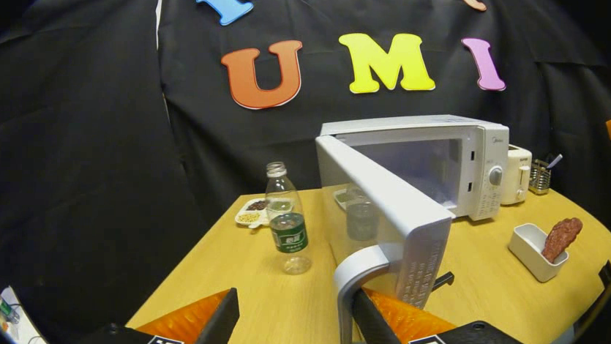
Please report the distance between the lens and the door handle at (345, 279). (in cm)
12.3 cm, roughly.
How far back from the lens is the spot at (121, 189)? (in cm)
It's roughly 58.0 cm from the lens.
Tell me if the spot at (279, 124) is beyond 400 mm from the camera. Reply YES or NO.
YES
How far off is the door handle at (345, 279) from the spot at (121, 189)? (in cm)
76.5 cm
